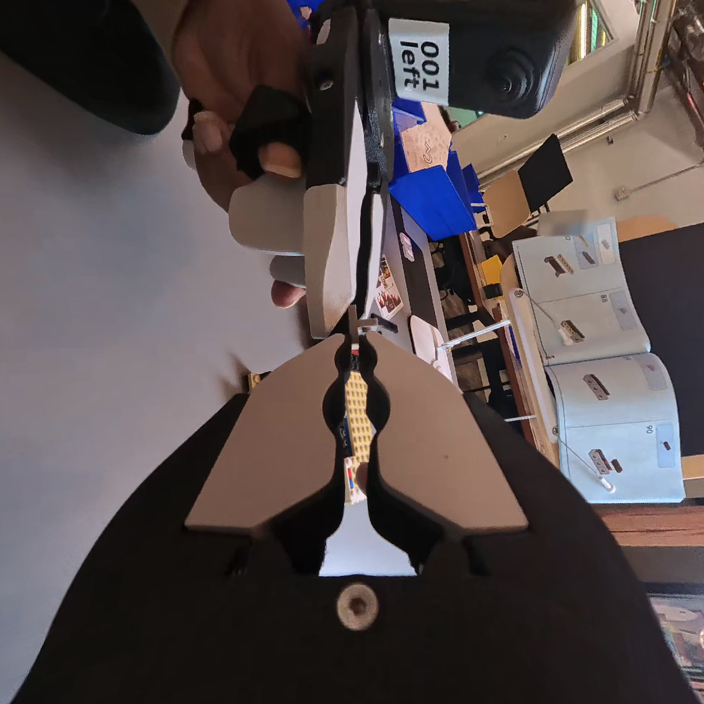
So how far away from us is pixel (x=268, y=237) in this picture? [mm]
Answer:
145
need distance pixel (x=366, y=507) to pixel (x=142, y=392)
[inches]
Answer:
8.6
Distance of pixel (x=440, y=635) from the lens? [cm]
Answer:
4.5
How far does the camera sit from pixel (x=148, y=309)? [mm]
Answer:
193
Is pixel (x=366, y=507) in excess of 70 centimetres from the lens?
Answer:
No.
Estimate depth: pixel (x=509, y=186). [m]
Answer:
2.038
